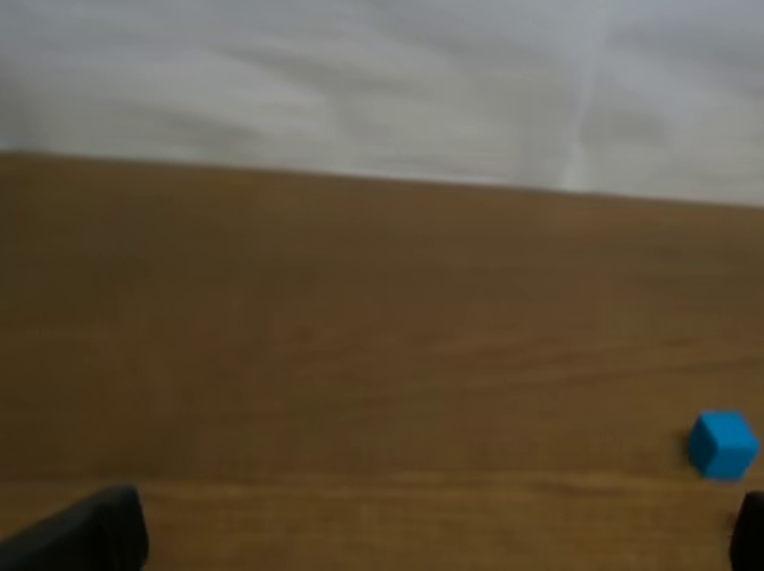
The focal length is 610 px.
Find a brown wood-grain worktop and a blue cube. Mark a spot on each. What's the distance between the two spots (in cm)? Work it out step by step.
Brown wood-grain worktop: at (314, 340), depth: about 40.6 cm
Blue cube: at (723, 445), depth: about 33.8 cm
Difference across the image: about 24.6 cm
Depth difference = 40.6 - 33.8 = 6.8 cm
Distance = sqrt(difference across the image^2 + depth difference^2) = sqrt(24.6^2 + 6.8^2) = 25.5 cm
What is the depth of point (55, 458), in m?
0.302
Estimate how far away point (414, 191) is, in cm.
62.0
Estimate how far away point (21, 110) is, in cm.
55.0
